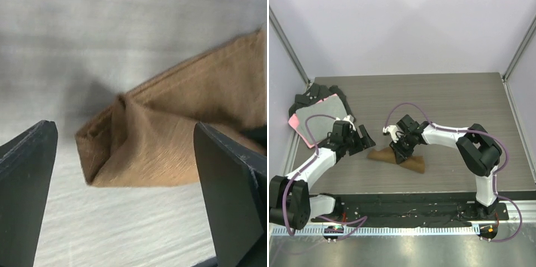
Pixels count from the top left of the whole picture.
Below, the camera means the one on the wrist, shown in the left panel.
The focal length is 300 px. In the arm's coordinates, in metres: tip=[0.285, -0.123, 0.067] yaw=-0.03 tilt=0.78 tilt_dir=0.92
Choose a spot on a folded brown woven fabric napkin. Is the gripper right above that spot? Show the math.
Folded brown woven fabric napkin: pixel (191, 107)
Spot straight below the gripper: (83, 101)
Gap right in the picture ~ 0.095 m
Gap up in the picture ~ -0.019 m
Picture right, in the arm's axes = (cos(yaw), sin(yaw)) = (cos(-0.03), sin(-0.03)) = (1.000, -0.030)
Picture up, in the arm's axes = (-sin(yaw), cos(yaw)) = (0.030, 1.000)
Move = gap right * picture right + gap up * picture up = 0.095 * (1.000, -0.030) + (-0.019) * (0.030, 1.000) = (0.094, -0.022) m
Goal = tip + move = (0.285, -0.123) + (0.094, -0.022) = (0.379, -0.145) m
Distance to move = sqrt(0.094**2 + (-0.022)**2) = 0.097 m
Lined up (within 0.02 m)? 0.097 >= 0.02, so no
